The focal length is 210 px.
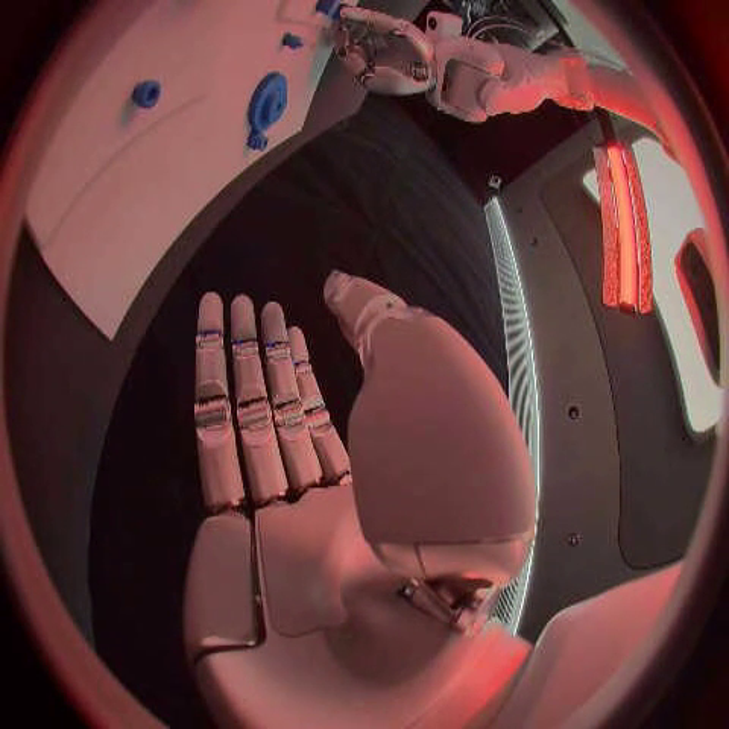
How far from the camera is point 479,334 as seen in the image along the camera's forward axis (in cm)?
121.3

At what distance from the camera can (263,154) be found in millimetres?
222

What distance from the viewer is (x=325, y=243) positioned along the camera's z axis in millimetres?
754

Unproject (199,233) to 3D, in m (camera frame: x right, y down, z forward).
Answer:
(-0.199, -0.131, 0.191)

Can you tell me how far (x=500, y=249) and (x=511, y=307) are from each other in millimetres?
644

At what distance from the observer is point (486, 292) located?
4.683ft

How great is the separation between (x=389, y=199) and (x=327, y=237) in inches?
21.61

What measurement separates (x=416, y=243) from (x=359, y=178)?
44.1 centimetres

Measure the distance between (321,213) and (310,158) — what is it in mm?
314

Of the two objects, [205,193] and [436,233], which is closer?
[205,193]

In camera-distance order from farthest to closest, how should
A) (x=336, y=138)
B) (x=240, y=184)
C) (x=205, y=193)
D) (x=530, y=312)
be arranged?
(x=530, y=312), (x=336, y=138), (x=240, y=184), (x=205, y=193)

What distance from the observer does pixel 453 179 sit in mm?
1729

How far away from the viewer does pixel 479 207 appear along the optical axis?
6.383 ft

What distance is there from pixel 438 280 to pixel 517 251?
1.288 metres

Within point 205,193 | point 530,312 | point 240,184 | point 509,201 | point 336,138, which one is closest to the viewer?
point 205,193

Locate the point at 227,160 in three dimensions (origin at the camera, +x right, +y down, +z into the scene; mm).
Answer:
(-149, -185, 159)

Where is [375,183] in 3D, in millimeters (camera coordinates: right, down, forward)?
(99, -844, 1017)

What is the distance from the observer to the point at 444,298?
1.097 meters

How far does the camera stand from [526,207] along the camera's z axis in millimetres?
1516

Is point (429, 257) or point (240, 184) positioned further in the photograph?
point (429, 257)

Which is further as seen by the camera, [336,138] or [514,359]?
[514,359]

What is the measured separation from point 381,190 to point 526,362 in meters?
1.414

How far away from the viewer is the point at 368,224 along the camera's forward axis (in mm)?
904
